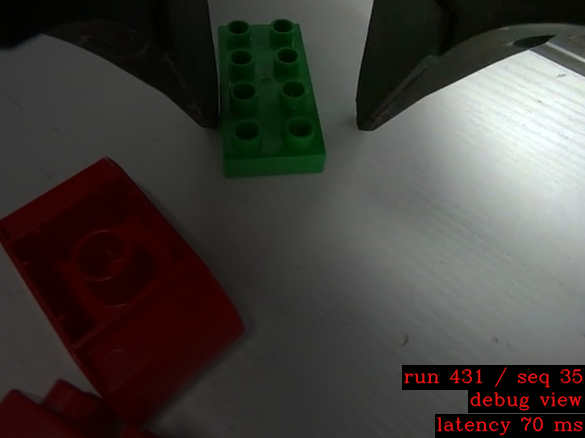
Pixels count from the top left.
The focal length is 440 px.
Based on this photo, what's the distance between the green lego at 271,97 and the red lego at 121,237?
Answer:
Approx. 69 mm.
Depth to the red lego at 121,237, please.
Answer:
Approx. 102 mm.
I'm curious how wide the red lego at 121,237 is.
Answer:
Approx. 33 mm.
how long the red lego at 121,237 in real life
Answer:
Approx. 58 mm.
